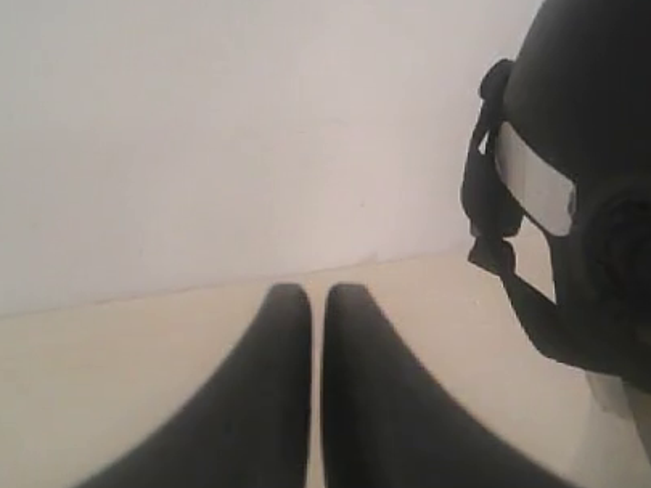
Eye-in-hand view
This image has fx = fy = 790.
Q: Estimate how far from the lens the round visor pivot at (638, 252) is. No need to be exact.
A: 19 centimetres.
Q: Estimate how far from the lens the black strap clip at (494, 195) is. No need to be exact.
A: 25 centimetres.
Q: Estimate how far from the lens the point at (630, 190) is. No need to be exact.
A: 19 centimetres.
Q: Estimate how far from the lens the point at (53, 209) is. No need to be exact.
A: 65 centimetres.
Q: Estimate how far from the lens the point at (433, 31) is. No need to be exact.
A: 67 centimetres.
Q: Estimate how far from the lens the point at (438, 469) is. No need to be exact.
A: 7 centimetres.
